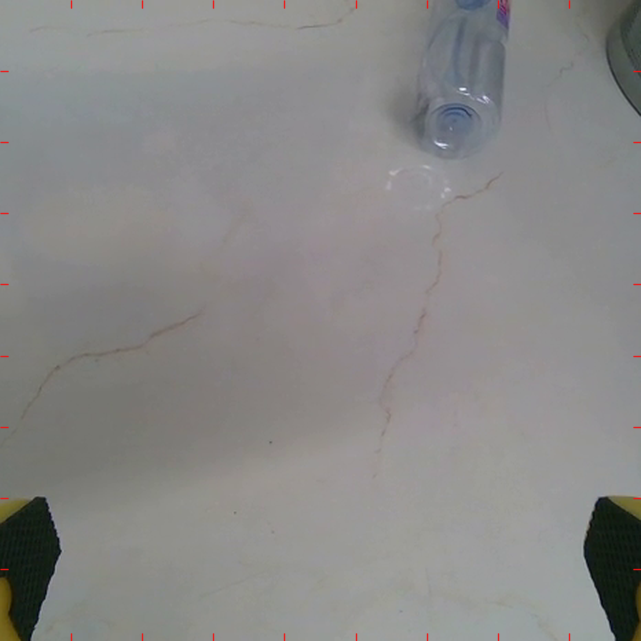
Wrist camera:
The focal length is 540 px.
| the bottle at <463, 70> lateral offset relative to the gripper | 4 inches to the right |
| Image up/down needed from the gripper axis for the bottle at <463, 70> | Up |
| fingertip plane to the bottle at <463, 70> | 11 inches |
